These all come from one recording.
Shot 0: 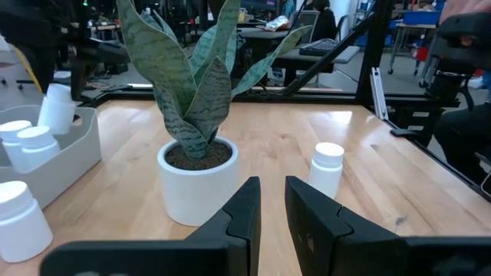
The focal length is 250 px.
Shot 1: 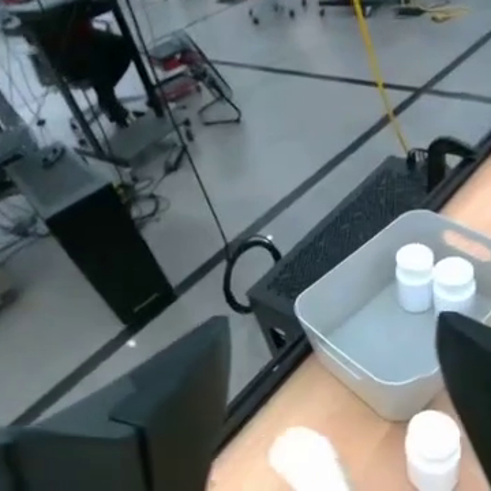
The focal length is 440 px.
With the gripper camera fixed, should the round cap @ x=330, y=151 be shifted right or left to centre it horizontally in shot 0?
left
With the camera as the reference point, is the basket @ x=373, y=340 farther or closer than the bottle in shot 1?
farther
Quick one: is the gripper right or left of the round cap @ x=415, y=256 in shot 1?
left
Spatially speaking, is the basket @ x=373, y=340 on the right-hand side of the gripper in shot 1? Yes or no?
Yes.
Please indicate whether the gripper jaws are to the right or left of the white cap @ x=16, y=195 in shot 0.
right
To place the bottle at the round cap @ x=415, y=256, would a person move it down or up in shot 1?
up
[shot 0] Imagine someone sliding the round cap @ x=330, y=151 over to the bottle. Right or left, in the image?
left
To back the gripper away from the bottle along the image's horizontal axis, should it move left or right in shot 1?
left
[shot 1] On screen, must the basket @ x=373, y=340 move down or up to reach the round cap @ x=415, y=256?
up
